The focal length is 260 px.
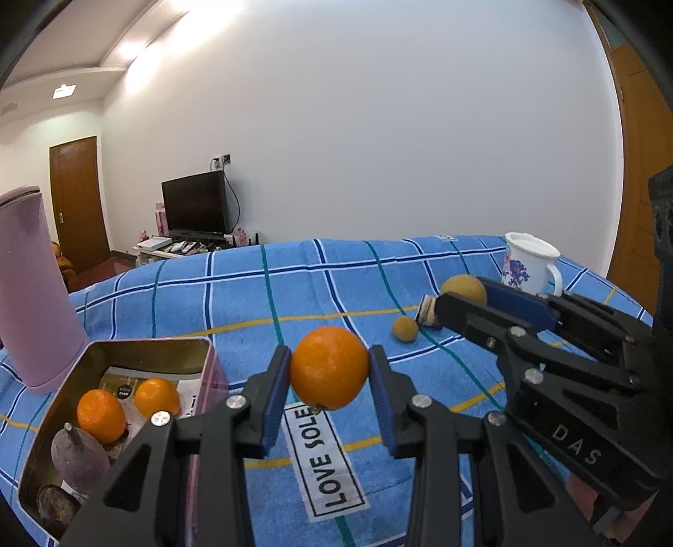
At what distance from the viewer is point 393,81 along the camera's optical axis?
37.10 inches

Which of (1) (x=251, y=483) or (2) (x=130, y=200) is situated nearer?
(1) (x=251, y=483)

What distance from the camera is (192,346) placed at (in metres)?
0.19

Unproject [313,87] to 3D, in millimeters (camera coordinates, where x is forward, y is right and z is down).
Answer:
(1100, -89, -1107)

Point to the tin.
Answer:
(202,349)

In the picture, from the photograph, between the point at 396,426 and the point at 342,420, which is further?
the point at 342,420

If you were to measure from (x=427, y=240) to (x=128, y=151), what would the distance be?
10.829 ft

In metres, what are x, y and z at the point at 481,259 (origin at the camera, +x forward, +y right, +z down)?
(0.389, 0.264, -0.049)

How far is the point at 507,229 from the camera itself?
102.1cm

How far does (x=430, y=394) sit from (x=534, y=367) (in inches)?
5.56

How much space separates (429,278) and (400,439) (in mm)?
323

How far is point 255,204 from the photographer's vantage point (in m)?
1.56

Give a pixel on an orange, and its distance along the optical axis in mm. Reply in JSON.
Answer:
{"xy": [329, 367], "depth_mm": 102}

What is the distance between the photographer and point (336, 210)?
1370 mm

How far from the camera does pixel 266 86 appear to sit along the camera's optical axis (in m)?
1.19

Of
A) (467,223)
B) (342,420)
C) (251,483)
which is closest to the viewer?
(251,483)

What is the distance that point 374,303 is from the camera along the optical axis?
318 millimetres

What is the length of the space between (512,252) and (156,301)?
49.1 centimetres

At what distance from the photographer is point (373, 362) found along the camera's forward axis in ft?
0.34
